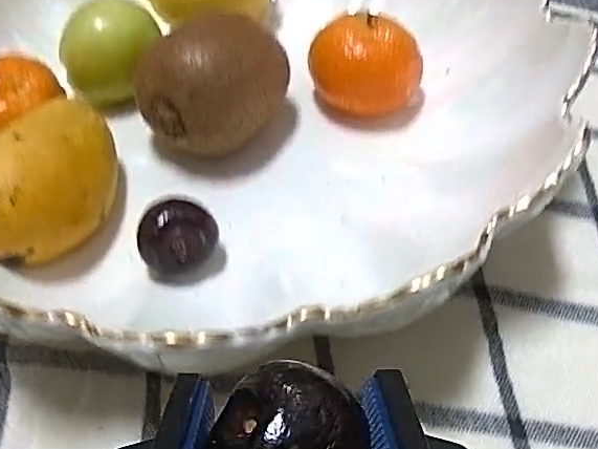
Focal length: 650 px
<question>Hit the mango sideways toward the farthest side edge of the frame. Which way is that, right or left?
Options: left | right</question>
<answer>right</answer>
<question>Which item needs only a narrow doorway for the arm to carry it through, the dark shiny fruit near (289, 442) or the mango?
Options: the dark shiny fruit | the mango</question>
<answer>the dark shiny fruit</answer>
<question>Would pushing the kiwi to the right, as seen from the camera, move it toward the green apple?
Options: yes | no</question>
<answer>no</answer>
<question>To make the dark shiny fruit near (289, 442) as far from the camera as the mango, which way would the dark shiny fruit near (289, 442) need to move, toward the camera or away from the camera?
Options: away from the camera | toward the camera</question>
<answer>away from the camera</answer>
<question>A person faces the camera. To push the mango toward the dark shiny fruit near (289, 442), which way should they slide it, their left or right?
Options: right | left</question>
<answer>left</answer>
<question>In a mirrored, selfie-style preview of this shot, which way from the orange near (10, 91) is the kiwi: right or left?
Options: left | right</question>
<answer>left</answer>
